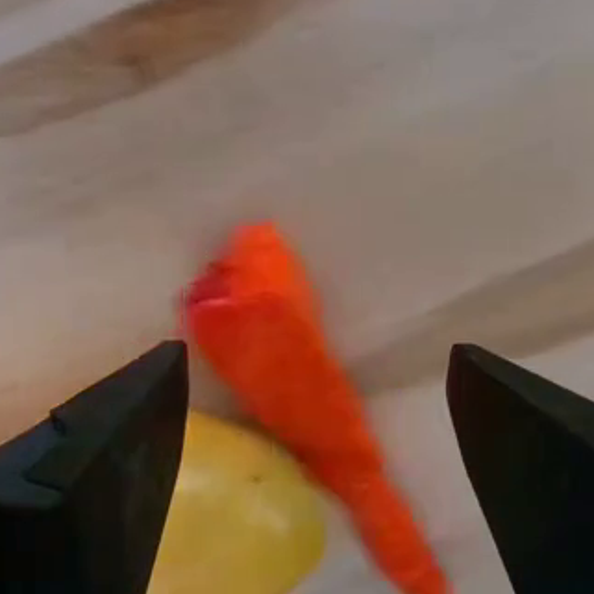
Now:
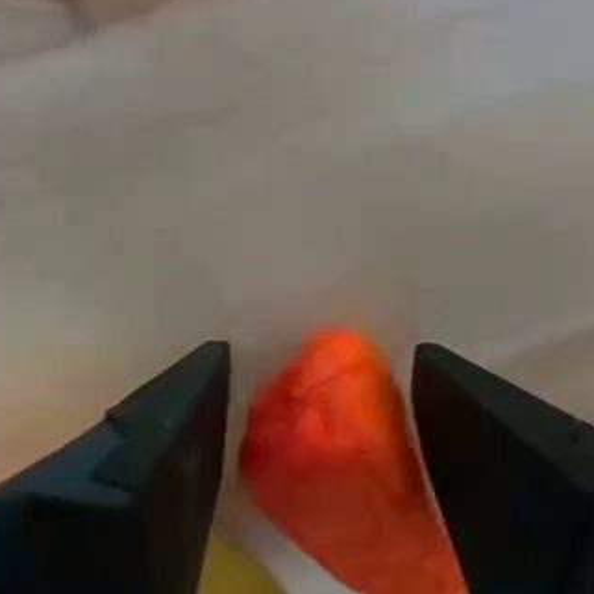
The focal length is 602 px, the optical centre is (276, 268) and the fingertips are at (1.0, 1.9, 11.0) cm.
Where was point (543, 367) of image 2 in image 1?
[462, 310]
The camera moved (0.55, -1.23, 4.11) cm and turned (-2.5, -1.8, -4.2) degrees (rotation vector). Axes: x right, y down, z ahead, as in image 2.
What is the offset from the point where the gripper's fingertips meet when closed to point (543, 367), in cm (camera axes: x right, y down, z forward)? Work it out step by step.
Same point in image 1: (462, 310)
Lens distortion: small
Without the rotation = (462, 310) rotated by (2.5, 1.8, 4.2) degrees = (480, 298)
Parallax in y = 298 - 367 = -69 px
Pixels from centre = 298 - 268 = 30 px
Depth = (focal length * move down - pixels from centre * move ahead) / parallax = (602 * (-1.23) - 30 * 4.11) / (-69) = (-740.46 - 123.3) / (-69) = -863.76 / (-69) = 12.5 cm
Right of the camera = (x - centre x) * depth / focal length = (543 - 276) * 12.5 / 602 = 5.5 cm
Down from the camera = (y - centre y) * depth / focal length = (367 - 268) * 12.5 / 602 = 2.1 cm
Offset = (right, down, depth) - fingertips = (5.5, 2.1, 12.5) - (1.0, 1.9, 11.0) = (4.5, 0.2, 1.5) cm
Between the fingers? maybe
